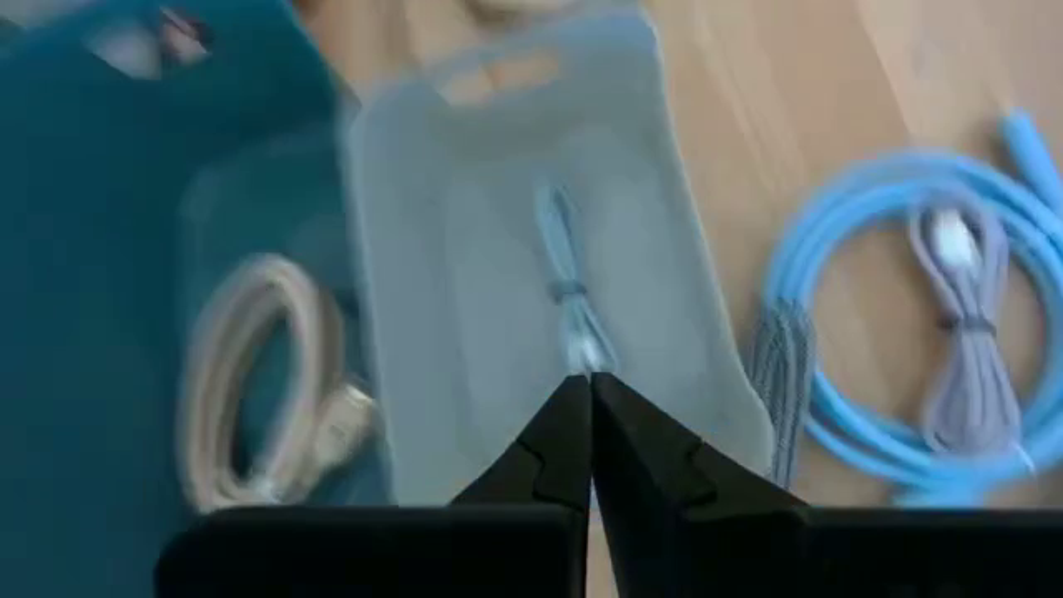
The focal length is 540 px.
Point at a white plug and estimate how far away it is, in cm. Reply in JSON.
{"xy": [954, 246], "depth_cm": 21.9}
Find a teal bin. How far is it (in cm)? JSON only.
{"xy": [171, 168], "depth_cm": 32.9}
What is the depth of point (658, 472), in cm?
6.5
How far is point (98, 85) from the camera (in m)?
0.272
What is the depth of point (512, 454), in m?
0.070
